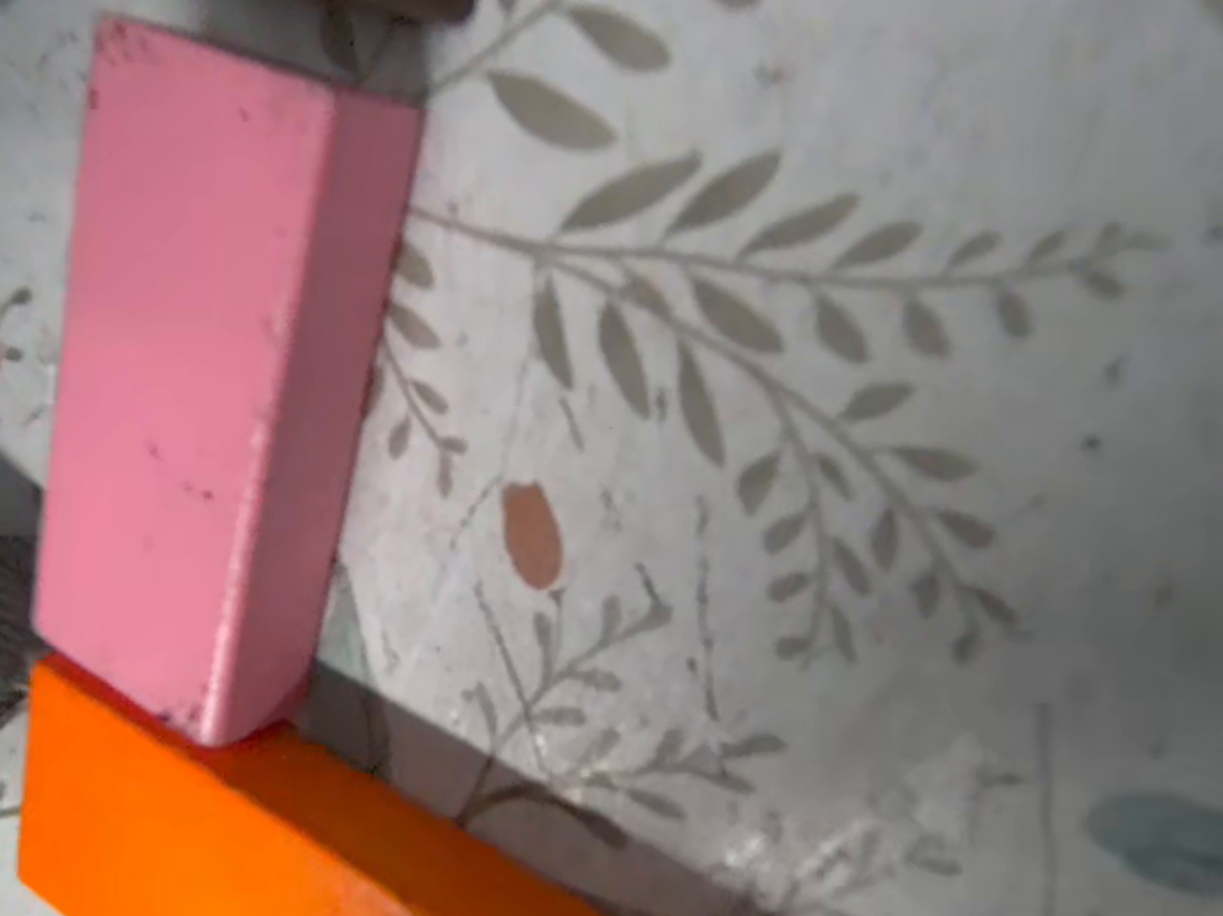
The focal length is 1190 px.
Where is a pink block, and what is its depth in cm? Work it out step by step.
Position in the image: (240, 165)
Opposite edges: (139, 706), (262, 63)
Span in pixels = sqrt((262 - 139)**2 + (706 - 63)**2) = 655 px
Real span ~ 6.0 cm
Distance from the camera = focal length * real span / span in pixels = 1190 * 6.0 / 655 = 10.9 cm
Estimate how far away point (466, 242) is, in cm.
11.0
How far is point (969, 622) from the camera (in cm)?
9.3
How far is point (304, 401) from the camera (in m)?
0.111
